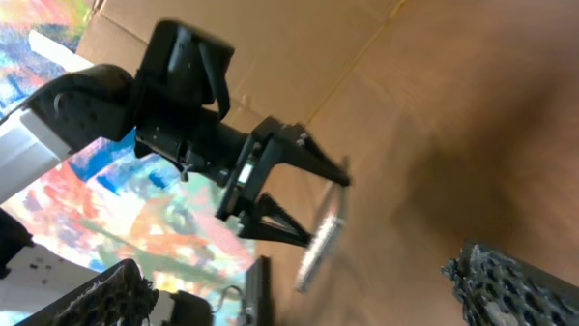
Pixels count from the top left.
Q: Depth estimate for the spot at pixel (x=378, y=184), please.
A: 47.6 centimetres
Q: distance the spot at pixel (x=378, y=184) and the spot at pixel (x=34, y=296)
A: 45.7 centimetres
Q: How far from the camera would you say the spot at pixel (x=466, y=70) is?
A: 44.5 centimetres
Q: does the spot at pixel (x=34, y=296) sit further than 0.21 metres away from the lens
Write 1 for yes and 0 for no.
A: 1
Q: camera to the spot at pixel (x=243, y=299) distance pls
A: 60.1 centimetres
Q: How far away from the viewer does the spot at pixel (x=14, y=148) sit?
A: 27.7 centimetres
